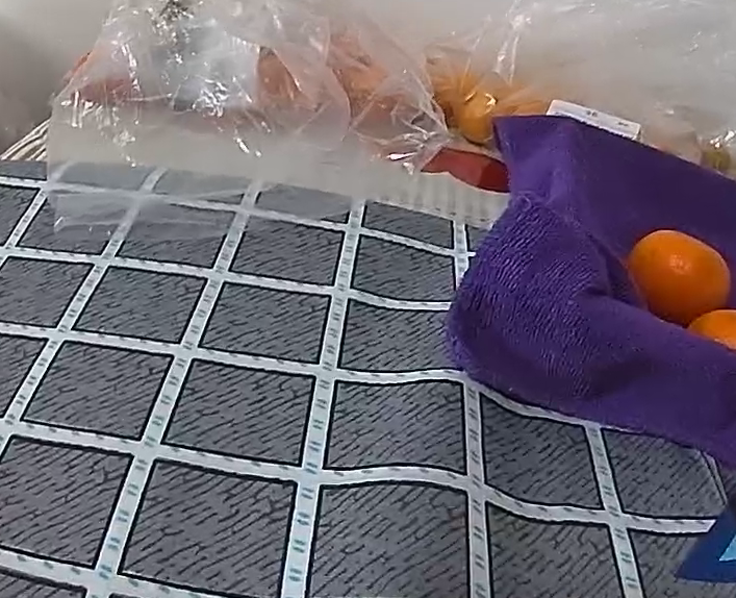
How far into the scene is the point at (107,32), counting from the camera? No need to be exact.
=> 0.29 m.
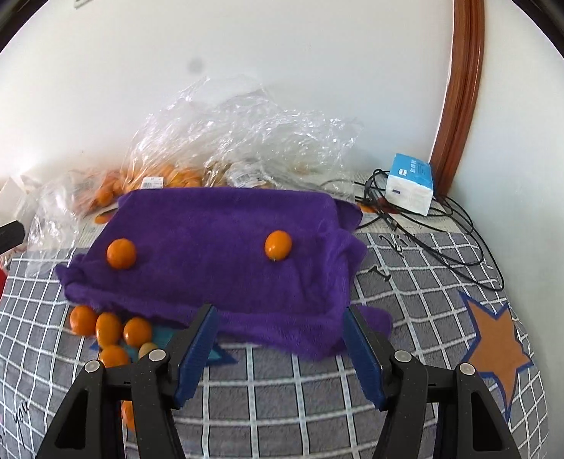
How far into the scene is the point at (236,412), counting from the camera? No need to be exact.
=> 0.16 m.
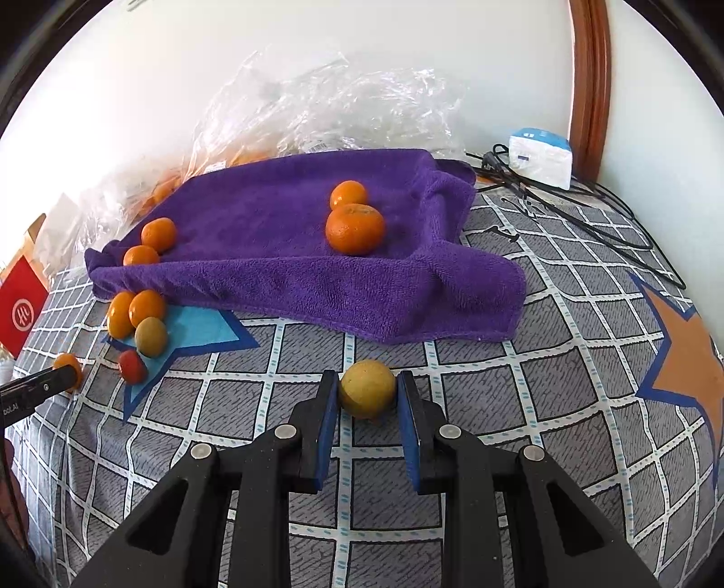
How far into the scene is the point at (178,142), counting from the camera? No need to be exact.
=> 0.38 m.
